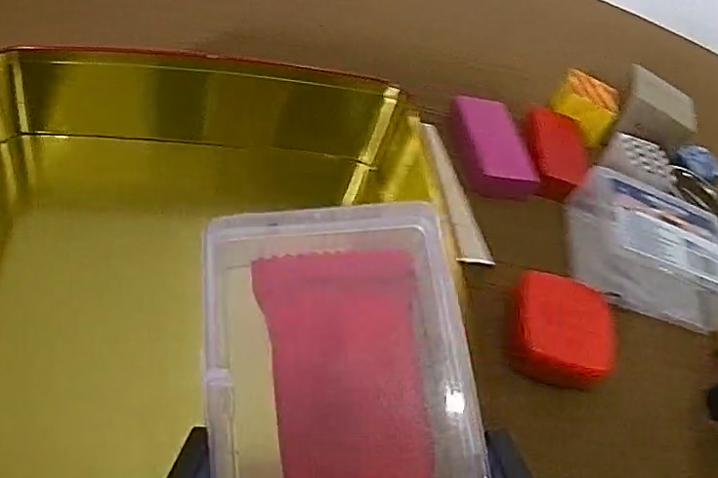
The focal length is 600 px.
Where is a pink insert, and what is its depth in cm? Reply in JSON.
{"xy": [339, 312], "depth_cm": 10.8}
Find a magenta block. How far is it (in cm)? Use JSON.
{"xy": [496, 167], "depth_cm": 29.1}
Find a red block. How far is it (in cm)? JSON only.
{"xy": [562, 321], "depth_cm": 24.3}
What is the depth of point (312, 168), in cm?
27.4
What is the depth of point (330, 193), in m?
0.27
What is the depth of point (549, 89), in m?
0.36
